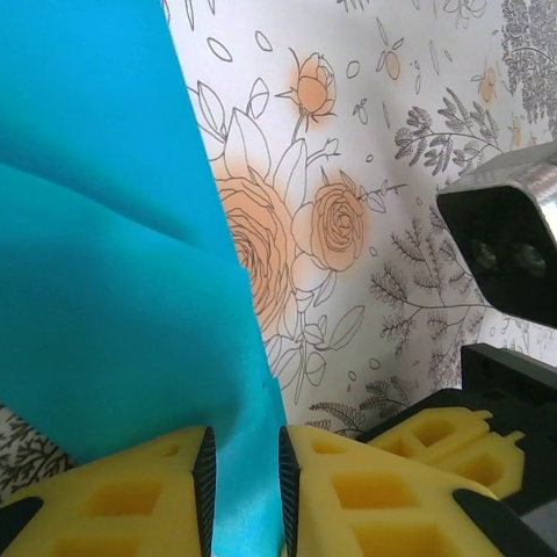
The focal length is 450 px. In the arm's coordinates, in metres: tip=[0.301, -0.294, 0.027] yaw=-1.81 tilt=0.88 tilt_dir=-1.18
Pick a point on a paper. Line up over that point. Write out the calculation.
Paper: at (37, 232)
Going straight down, the gripper lands at: (228, 438)
Error right in the picture ≈ -0.041 m
Error up in the picture ≈ 0.041 m
Picture right, in the arm's axes = (cos(yaw), sin(yaw)) = (cos(-1.81), sin(-1.81)) = (-0.237, -0.972)
Picture up, in the arm's axes = (-sin(yaw), cos(yaw)) = (0.972, -0.237)
Move = error right × picture right + error up × picture up = -0.041 × (-0.237, -0.972) + 0.041 × (0.972, -0.237) = (0.050, 0.030) m
Goal = tip + move = (0.301, -0.294) + (0.050, 0.030) = (0.351, -0.264) m
Distance to move = √(0.050² + 0.030²) = 0.058 m
Lined up before moving (within 0.02 m)? 0.058 ≥ 0.02, so no
